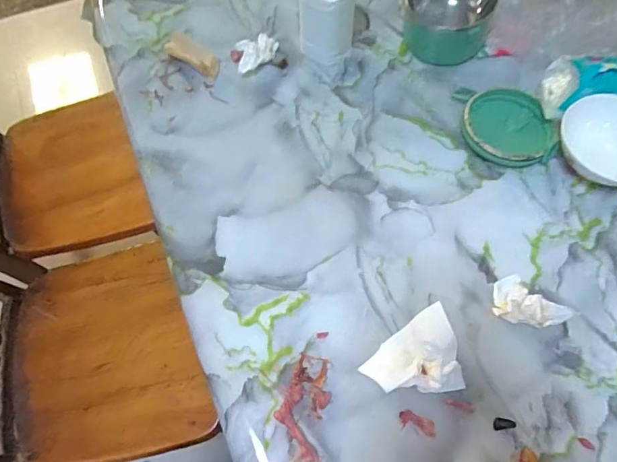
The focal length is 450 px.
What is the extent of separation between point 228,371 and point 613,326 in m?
0.497

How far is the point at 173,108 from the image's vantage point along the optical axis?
0.742 metres

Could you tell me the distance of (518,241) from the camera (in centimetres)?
63.1

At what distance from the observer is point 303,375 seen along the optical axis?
0.547 metres

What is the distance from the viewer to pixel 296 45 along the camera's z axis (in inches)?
30.99

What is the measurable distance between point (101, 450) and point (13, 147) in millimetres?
770

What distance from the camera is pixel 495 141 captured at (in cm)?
72.5

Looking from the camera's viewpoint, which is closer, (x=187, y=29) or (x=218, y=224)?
(x=218, y=224)

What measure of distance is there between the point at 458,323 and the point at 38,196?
980 mm

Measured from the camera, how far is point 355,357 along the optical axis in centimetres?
56.1

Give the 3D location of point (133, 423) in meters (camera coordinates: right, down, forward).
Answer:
(-0.326, 0.360, 0.837)

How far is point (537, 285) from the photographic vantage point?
60.5cm

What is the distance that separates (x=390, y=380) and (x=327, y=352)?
8.7 cm

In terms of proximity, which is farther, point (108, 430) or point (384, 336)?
point (108, 430)

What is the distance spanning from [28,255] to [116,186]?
24.7cm

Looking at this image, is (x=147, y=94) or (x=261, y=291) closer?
(x=261, y=291)

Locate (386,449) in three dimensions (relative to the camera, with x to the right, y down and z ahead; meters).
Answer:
(0.090, 0.254, 0.519)

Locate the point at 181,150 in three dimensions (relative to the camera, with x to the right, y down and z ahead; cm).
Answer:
(-19.8, -12.6, 70.0)

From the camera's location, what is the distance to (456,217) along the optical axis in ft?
2.125

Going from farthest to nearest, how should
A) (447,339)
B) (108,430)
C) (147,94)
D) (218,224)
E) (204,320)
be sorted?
(108,430) > (147,94) > (218,224) > (204,320) > (447,339)

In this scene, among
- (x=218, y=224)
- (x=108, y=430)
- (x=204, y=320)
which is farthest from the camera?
(x=108, y=430)

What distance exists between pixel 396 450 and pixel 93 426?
1.977 feet

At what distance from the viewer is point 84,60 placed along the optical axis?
1.977 meters
